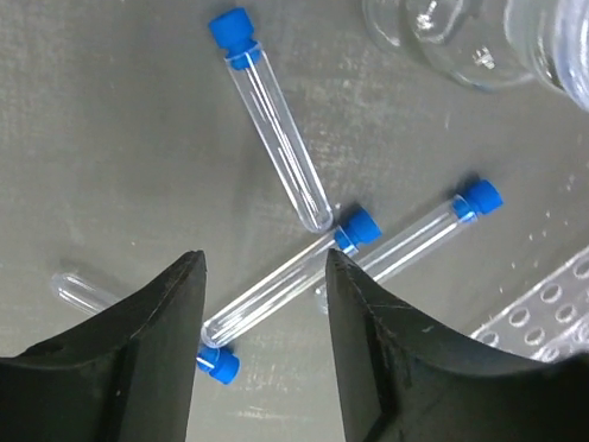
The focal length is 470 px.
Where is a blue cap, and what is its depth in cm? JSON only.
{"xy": [219, 361], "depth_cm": 20.2}
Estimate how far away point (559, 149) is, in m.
0.20
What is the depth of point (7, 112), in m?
0.15
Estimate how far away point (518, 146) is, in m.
0.19
